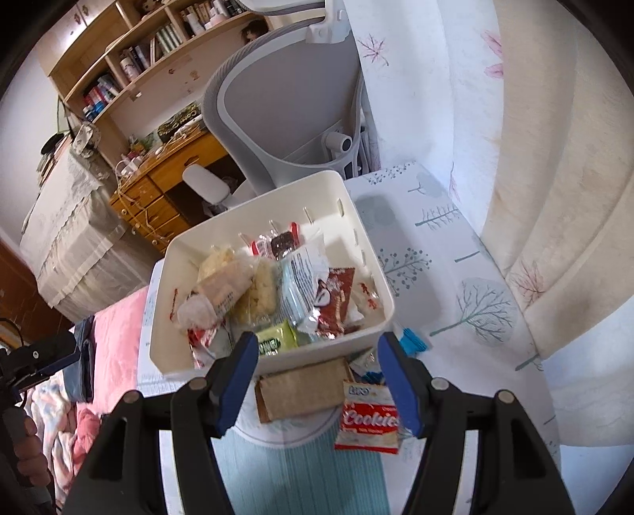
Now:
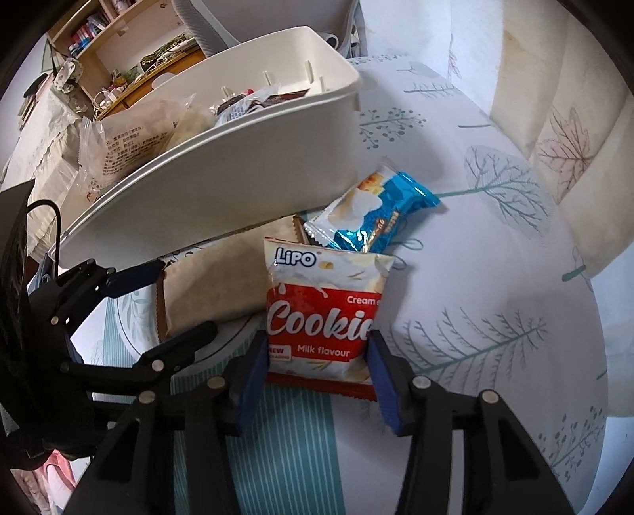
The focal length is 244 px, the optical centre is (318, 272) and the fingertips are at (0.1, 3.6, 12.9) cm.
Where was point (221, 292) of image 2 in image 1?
[304, 400]
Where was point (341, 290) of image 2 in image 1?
[380, 405]
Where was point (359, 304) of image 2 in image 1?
[387, 410]
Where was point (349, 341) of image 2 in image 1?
[383, 426]
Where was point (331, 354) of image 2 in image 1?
[374, 431]
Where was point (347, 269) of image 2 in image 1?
[383, 395]
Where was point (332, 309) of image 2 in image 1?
[375, 413]
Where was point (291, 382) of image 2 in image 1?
[357, 447]
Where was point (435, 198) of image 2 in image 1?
[428, 343]
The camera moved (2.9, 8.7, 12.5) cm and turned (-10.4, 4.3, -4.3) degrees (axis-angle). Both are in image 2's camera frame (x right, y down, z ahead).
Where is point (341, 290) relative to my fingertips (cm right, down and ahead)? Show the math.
Same point in image 1: (380, 405)
Lens distortion: too large to triangulate
Depth by eye: about 11.4 cm
Right of the camera = (x - centre x) * depth / focal length = (341 - 318) * 11.4 / 244 = 1.1 cm
Down from the camera = (y - centre y) * depth / focal length = (290 - 272) * 11.4 / 244 = 0.8 cm
Offset = (right, down, depth) - fingertips = (1.1, 0.8, 11.4) - (0.1, 3.6, 12.9) = (1.0, -2.8, -1.5) cm
Between the fingers? no
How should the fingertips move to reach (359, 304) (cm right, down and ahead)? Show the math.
Same point in image 1: (387, 410)
Lens distortion: too large to triangulate
Depth by eye: about 11.2 cm
Right of the camera = (x - centre x) * depth / focal length = (359 - 318) * 11.2 / 244 = 1.9 cm
Down from the camera = (y - centre y) * depth / focal length = (304 - 272) * 11.2 / 244 = 1.5 cm
Offset = (right, down, depth) - fingertips = (1.9, 1.5, 11.2) - (0.1, 3.6, 12.9) = (1.8, -2.1, -1.7) cm
Between the fingers? no
